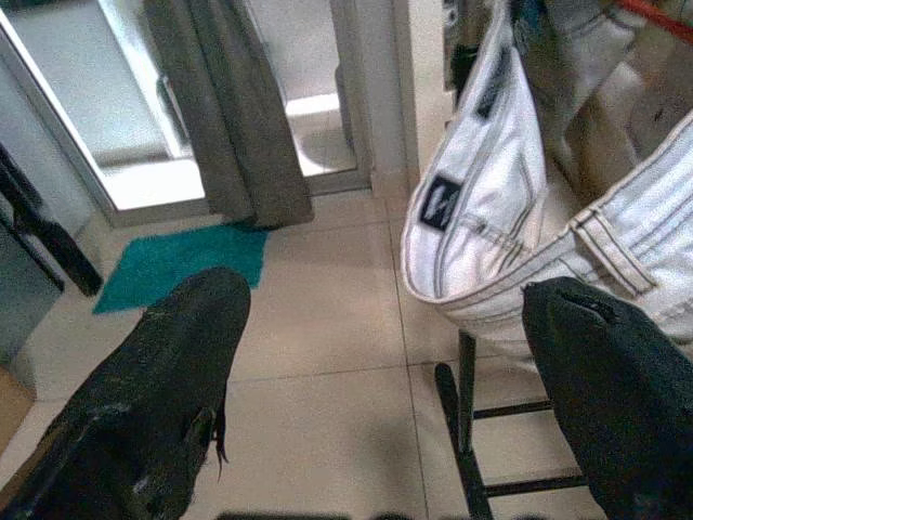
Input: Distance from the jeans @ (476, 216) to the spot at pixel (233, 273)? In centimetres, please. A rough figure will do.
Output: 23 centimetres.
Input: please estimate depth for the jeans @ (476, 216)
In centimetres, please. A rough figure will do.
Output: 30 centimetres.
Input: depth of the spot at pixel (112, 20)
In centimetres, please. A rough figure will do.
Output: 114 centimetres.
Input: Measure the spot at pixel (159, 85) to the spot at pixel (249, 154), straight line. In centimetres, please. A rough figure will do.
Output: 40 centimetres.
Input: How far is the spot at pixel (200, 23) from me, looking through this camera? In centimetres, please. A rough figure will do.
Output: 94 centimetres.
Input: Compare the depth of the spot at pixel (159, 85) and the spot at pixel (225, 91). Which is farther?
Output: The spot at pixel (159, 85).
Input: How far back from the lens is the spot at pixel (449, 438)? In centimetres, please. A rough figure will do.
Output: 83 centimetres.
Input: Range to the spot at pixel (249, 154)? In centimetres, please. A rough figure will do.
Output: 111 centimetres.
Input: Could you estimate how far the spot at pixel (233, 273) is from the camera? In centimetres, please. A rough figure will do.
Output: 10 centimetres.
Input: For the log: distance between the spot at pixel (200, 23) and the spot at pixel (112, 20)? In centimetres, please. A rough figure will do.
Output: 38 centimetres.
